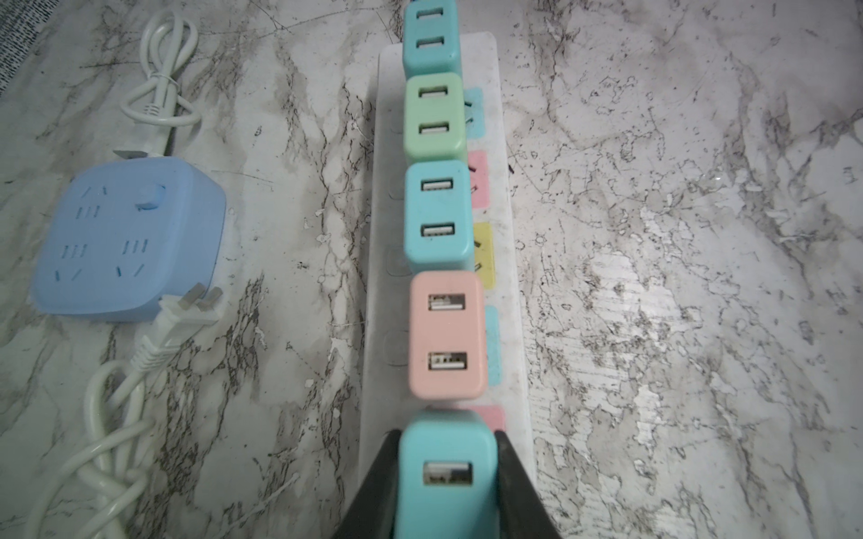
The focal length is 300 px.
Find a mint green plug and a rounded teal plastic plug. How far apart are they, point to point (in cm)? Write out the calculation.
Mint green plug: at (433, 114), depth ≈ 12.2 cm
Rounded teal plastic plug: at (447, 470), depth ≈ 7.6 cm
Offset across the image ≈ 10.7 cm
Depth offset = 12.2 - 7.6 = 4.6 cm
Distance = √(offset across the image² + depth offset²) = √(10.7² + 4.6²) = 11.6 cm
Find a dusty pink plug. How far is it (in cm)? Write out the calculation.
Location: (447, 335)
Opposite edges: (409, 335), (486, 334)
Span in pixels = √((486 - 409)² + (335 - 334)²) = 77 px
True span ≈ 2.4 cm
Distance from the camera = focal length · true span / span in pixels = 300 · 2.4 / 77 = 9.4 cm
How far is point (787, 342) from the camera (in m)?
0.152
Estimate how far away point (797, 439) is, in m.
0.140
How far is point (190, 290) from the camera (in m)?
0.179
